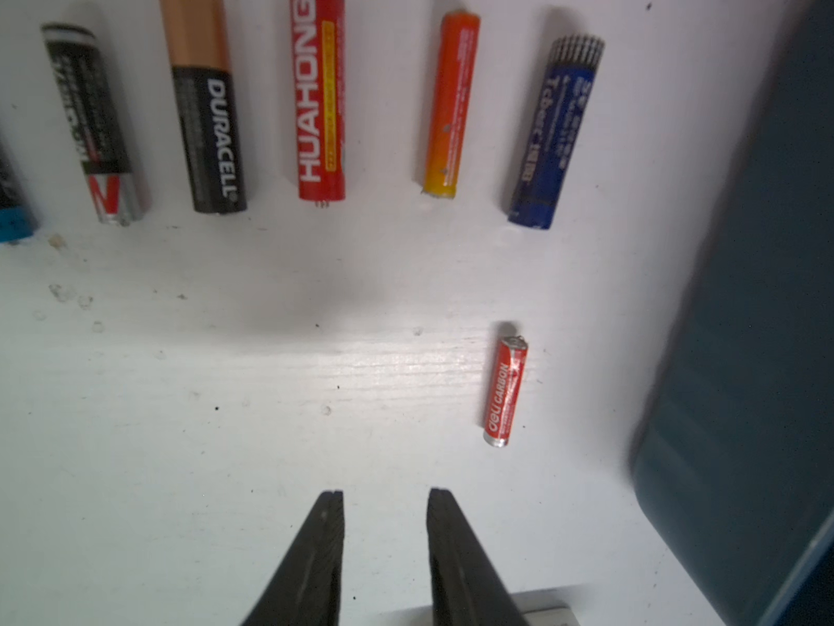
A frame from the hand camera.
For a straight-on approach to the small red battery, shift the end effector 4.4 centimetres right and 0.3 centimetres up.
Moving straight along its axis, the tool tip reaches the level of the small red battery after 4.3 centimetres.
